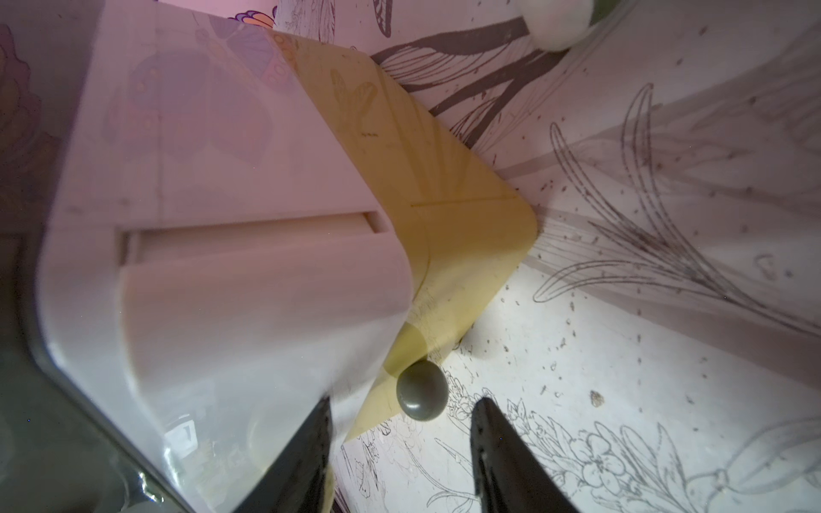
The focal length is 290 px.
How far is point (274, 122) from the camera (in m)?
0.104
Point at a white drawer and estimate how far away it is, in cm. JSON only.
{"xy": [222, 288], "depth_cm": 5.9}
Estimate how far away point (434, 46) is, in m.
0.166
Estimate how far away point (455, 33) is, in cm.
15.3
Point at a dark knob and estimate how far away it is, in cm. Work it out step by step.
Position in the image: (421, 390)
Opposite edges: (399, 404), (446, 379)
Apparent size = √((446 - 399)² + (404 - 379)²) = 53 px
Real size ≈ 2.8 cm
Depth = focal length × real size / apparent size = 290 × 2.8 / 53 = 15.3 cm
